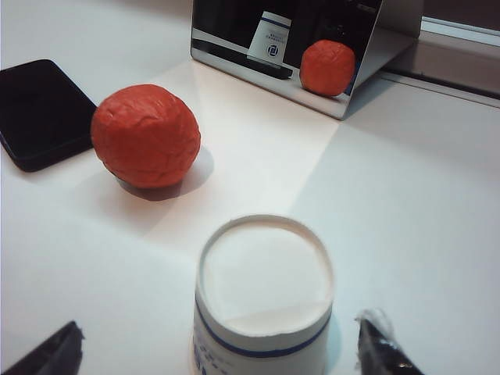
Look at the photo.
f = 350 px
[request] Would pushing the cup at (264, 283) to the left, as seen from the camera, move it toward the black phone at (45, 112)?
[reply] Yes
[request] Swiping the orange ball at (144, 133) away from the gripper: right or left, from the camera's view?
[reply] Left
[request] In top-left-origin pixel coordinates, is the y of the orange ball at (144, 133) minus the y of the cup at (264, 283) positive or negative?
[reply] Negative
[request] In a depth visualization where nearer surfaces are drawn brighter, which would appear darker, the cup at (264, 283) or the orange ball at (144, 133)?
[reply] The orange ball
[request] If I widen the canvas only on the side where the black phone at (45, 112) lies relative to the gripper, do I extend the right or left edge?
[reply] Left
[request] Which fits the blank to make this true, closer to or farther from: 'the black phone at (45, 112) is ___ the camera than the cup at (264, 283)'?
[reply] Farther from
